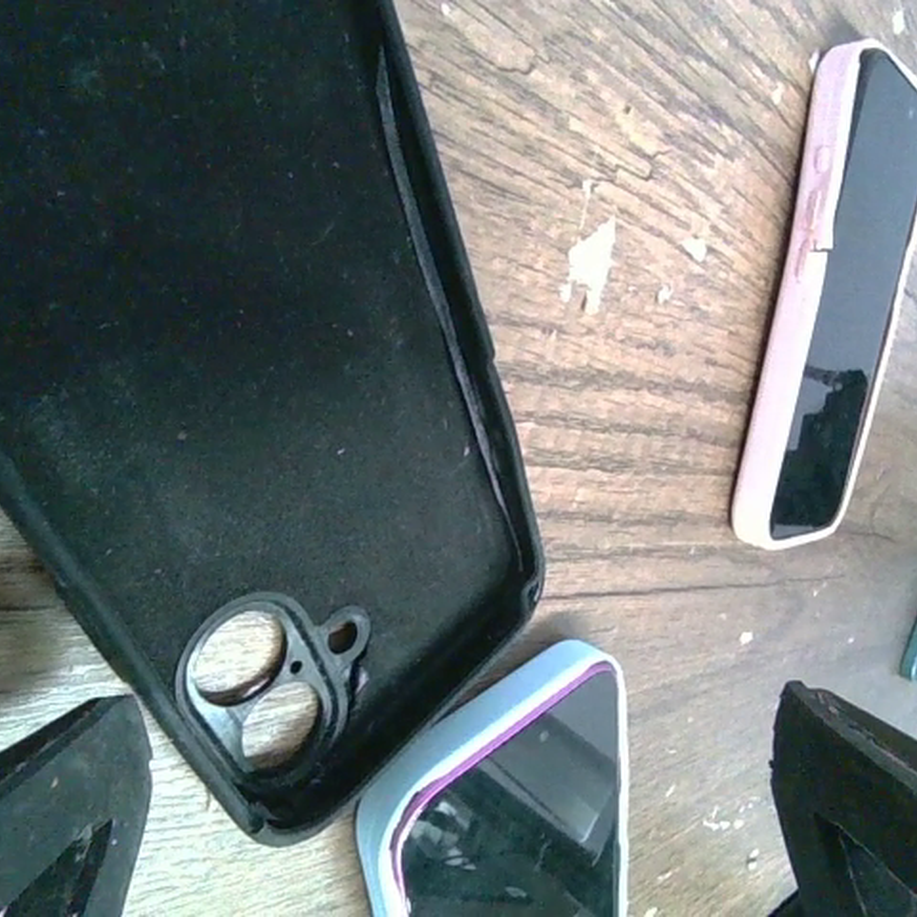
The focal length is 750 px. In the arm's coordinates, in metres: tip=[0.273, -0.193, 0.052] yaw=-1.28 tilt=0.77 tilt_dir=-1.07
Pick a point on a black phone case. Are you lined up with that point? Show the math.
Black phone case: at (151, 249)
Where the gripper would land, going straight down: (284, 623)
Gap right in the image ≈ -0.015 m
Gap up in the image ≈ 0.061 m
Image right, in the arm's axes = (cos(yaw), sin(yaw)) = (cos(-1.28), sin(-1.28)) = (0.287, -0.958)
Image up, in the arm's axes = (-sin(yaw), cos(yaw)) = (0.958, 0.287)
Move = gap right × image right + gap up × image up = -0.015 × (0.287, -0.958) + 0.061 × (0.958, 0.287) = (0.054, 0.032) m
New position = tip + move = (0.273, -0.193) + (0.054, 0.032) = (0.327, -0.161) m
Distance to move = √(0.054² + 0.032²) = 0.063 m
Lined up (within 0.02 m)? 0.063 ≥ 0.02, so no
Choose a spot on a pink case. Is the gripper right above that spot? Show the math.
Pink case: at (831, 113)
Where the gripper would land, going straight down: (284, 623)
Gap right in the image ≈ 0.179 m
Gap up in the image ≈ 0.096 m
Image right, in the arm's axes = (cos(yaw), sin(yaw)) = (cos(-1.28), sin(-1.28)) = (0.287, -0.958)
Image up, in the arm's axes = (-sin(yaw), cos(yaw)) = (0.958, 0.287)
Move = gap right × image right + gap up × image up = 0.179 × (0.287, -0.958) + 0.096 × (0.958, 0.287) = (0.143, -0.144) m
New position = tip + move = (0.273, -0.193) + (0.143, -0.144) = (0.416, -0.337) m
Distance to move = √(0.143² + (-0.144)²) = 0.203 m
Lined up (within 0.02 m)? 0.203 ≥ 0.02, so no
